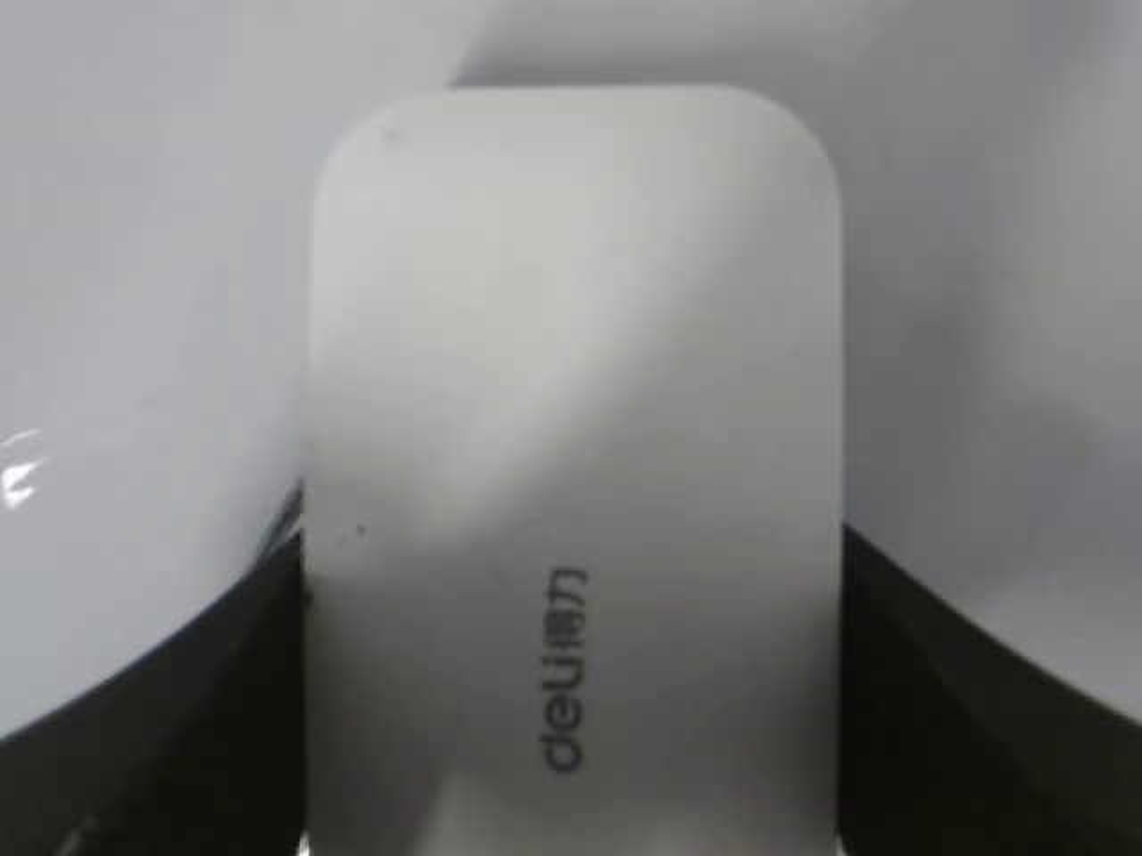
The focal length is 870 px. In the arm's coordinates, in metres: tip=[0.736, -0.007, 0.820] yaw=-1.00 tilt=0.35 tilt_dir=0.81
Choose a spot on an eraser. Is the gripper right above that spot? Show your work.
Eraser: at (571, 448)
Going straight down, the gripper lands at: (566, 578)
Error right in the picture ≈ 0.002 m
Error up in the picture ≈ 0.022 m
Picture right, in the arm's axes = (cos(yaw), sin(yaw)) = (cos(-1.00), sin(-1.00)) = (0.540, -0.841)
Picture up, in the arm's axes = (-sin(yaw), cos(yaw)) = (0.841, 0.540)
Move = error right * picture right + error up * picture up = 0.002 * (0.540, -0.841) + 0.022 * (0.841, 0.540) = (0.020, 0.010) m
New position = tip + move = (0.736, -0.007) + (0.020, 0.010) = (0.756, 0.003) m
Distance to move = sqrt(0.020^2 + 0.010^2) = 0.022 m
Lined up (within 0.02 m)? 0.022 >= 0.02, so no
